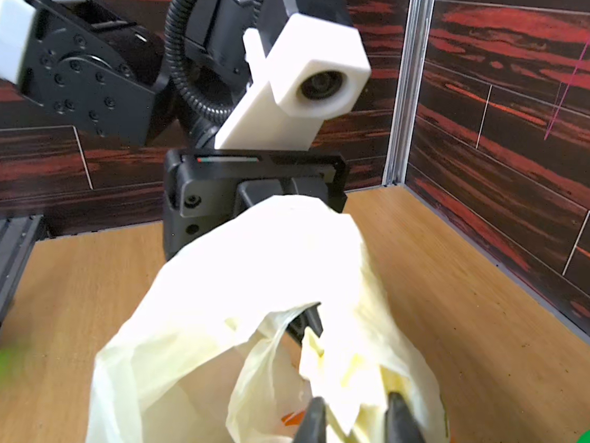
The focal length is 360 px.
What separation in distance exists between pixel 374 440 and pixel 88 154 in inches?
28.35

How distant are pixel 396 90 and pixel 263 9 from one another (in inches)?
28.30

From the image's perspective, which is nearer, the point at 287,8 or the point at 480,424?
the point at 287,8

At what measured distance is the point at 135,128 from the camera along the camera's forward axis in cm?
24.1

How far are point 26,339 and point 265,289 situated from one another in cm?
47.2

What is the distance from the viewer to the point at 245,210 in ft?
0.575

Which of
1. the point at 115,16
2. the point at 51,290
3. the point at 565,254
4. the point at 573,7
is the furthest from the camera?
the point at 51,290

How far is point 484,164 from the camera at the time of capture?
0.609 m

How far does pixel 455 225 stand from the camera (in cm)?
71.5

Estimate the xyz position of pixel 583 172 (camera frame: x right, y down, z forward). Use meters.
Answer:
(0.401, -0.063, 0.434)

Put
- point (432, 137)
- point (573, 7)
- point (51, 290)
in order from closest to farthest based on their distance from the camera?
point (573, 7), point (51, 290), point (432, 137)

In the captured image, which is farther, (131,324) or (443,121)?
(443,121)

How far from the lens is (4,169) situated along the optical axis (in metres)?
0.657

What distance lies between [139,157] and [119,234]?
13.9 cm

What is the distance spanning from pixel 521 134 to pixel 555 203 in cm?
11.8

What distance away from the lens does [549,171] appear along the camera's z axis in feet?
1.588

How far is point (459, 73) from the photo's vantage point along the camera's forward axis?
24.99 inches

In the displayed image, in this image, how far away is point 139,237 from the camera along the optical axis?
2.155 ft

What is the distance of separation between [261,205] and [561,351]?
49.7 cm

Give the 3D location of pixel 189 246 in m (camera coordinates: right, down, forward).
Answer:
(-0.045, 0.010, 0.169)

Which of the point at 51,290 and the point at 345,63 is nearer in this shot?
the point at 345,63

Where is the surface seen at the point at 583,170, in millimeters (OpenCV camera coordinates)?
(400, -66, 433)

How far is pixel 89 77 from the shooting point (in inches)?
8.97
